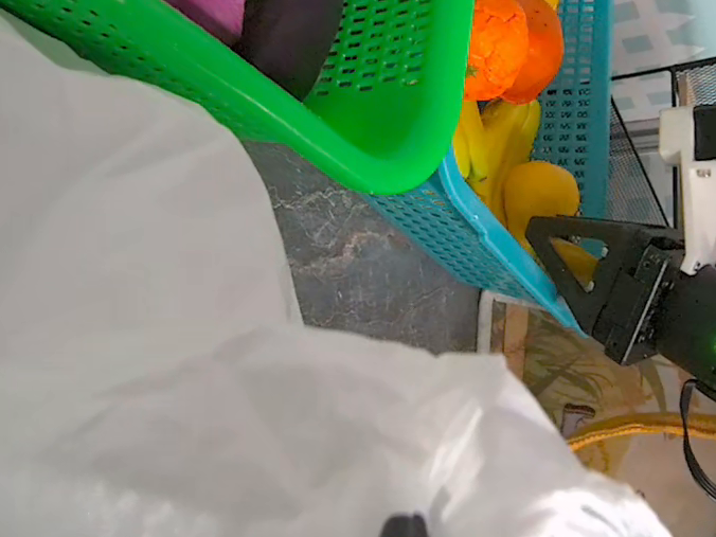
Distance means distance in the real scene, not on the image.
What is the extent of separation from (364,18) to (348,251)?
14.4 centimetres

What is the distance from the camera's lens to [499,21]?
413 millimetres

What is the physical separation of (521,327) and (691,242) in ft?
0.675

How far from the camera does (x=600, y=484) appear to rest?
12.2cm

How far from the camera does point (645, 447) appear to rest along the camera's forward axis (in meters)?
0.473

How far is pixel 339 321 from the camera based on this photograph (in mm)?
435

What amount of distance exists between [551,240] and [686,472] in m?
0.157

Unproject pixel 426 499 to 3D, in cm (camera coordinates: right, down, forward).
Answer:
(1.1, 3.0, 10.8)

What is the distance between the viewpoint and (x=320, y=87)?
34.7 centimetres

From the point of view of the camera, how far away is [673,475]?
455 mm

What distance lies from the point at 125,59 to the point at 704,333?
0.319 meters

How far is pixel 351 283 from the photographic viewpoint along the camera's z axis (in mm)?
444

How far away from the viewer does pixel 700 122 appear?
0.386m

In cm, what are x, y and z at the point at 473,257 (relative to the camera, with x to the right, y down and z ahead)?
(7.7, -0.9, 45.7)

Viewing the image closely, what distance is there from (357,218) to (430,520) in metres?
0.356

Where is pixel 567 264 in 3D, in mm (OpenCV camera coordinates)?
(137, -4, 452)

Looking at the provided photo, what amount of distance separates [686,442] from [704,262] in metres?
0.117

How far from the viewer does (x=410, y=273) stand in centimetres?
50.3
